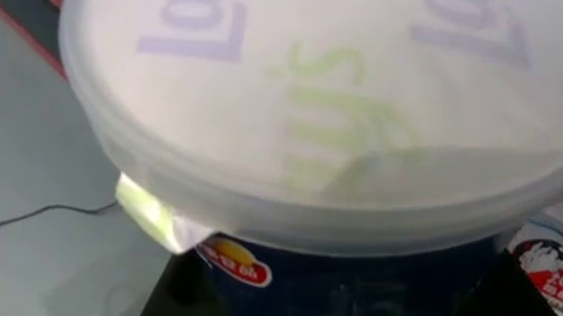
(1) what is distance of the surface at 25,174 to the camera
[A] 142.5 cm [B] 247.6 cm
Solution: A
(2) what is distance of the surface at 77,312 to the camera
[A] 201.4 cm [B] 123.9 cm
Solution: B
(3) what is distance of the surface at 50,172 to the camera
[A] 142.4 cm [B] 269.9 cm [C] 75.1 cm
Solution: A
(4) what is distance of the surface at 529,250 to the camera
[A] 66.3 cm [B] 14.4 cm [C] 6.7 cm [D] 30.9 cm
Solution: A
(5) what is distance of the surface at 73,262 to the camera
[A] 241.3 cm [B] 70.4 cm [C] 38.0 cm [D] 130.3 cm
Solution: D
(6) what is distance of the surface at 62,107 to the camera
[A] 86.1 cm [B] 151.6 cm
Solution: B
